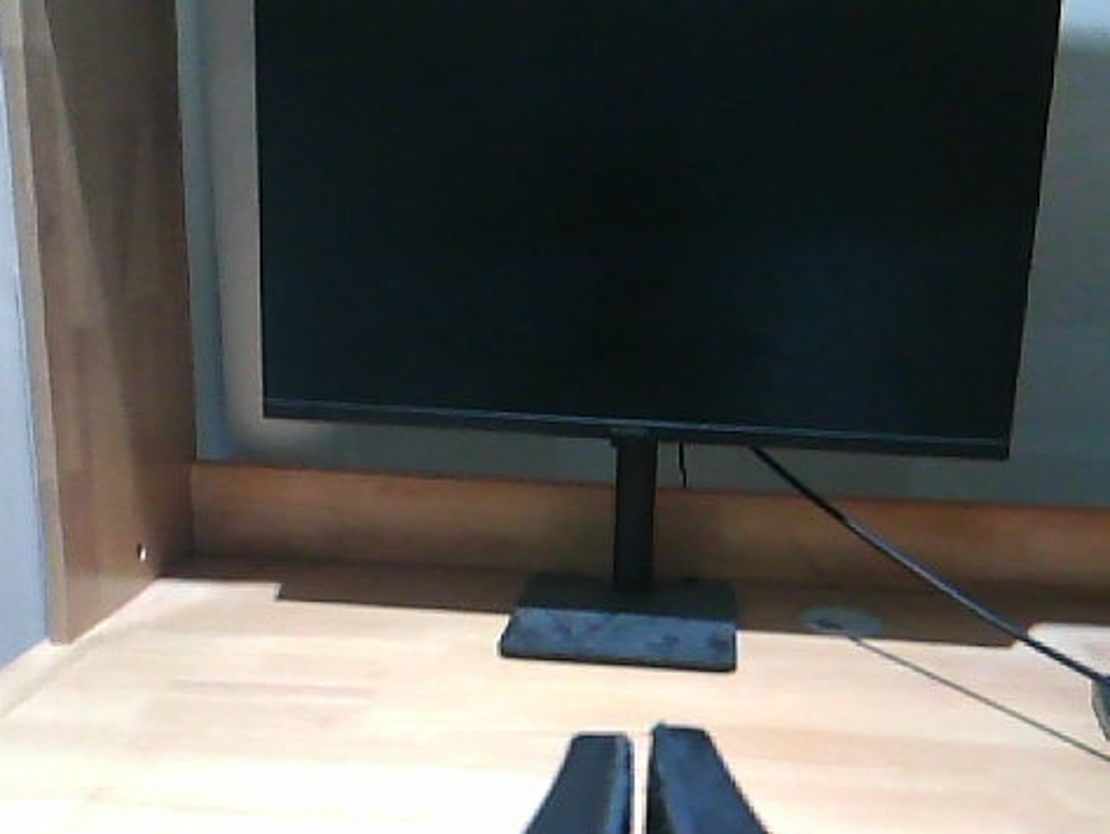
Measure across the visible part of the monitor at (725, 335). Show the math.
Actual size ≈ 54.6 cm
Endpoints: (261, 335), (1022, 335)
Size in the image = 1022 - 261 = 761 px
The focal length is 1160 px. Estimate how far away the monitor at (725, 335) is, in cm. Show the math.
Depth = focal length · actual size / size in the image = 1160 · 54.6 / 761 = 83.2 cm
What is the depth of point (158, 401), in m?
0.941
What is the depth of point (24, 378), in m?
0.779
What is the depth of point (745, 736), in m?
0.740
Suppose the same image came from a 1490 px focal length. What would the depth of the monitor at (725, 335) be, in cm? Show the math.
Depth = focal length · actual size / size in the image = 1490 · 54.6 / 761 = 106.9 cm
